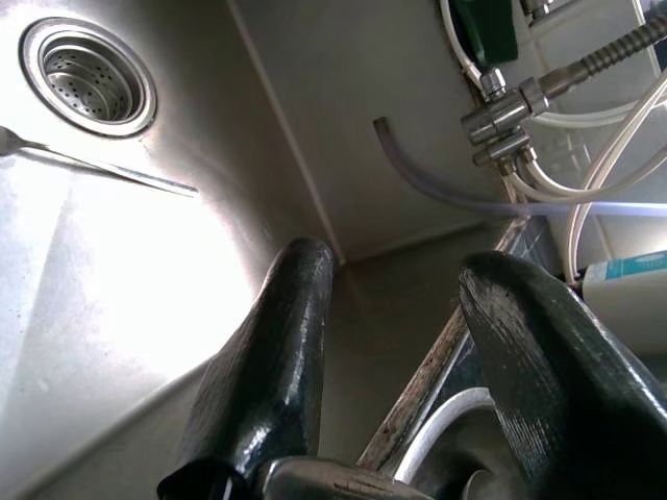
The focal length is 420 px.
Looking at this photo, would you say point <11, 158> is nearer to the camera than point <132, 181>? yes
the depth at the thin metal utensil @ <103, 167> (centimetres)? roughly 32.7 cm
What distance is point <635, 119> from the camera at (centimetres)? roughly 31.9 cm
depth check: point <377, 459> vs point <32, 113>, which is farther point <32, 113>
What distance separates point <213, 324> from the camera (centimetres)? roughly 36.4 cm
Now find how far point <559, 328> is from the thin metal utensil @ <103, 167>. (in centimetres) roughly 34.9 cm
What's the distance from my viewpoint to point <559, 328> (centimetres)? roughly 6.5 cm
How far is point <635, 119> located from point <132, 181> (centimetres)? roughly 40.2 cm
